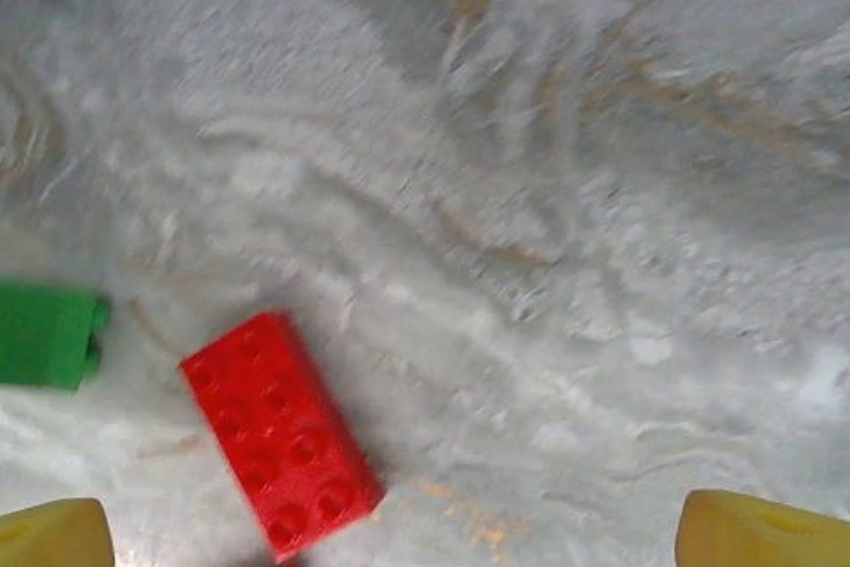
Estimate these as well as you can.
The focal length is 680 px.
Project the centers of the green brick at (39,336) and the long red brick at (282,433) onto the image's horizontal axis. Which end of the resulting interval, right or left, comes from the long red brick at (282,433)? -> Right.
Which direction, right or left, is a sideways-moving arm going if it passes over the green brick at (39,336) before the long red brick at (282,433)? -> Right.
